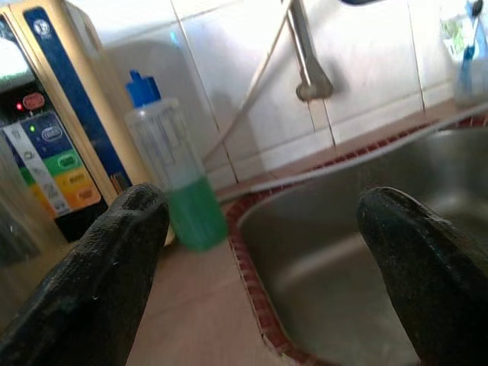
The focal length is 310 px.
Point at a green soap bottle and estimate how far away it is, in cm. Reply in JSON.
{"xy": [156, 122], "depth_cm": 31.7}
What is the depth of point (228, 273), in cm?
31.1
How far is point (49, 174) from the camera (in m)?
0.317
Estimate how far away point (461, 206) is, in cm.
50.4
